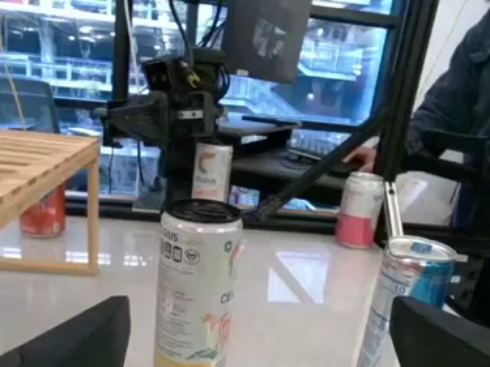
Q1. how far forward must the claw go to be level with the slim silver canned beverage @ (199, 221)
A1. About 6.5 in

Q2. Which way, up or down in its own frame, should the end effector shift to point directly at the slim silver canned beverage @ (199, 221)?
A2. Down

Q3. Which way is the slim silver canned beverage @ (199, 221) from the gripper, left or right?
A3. Left

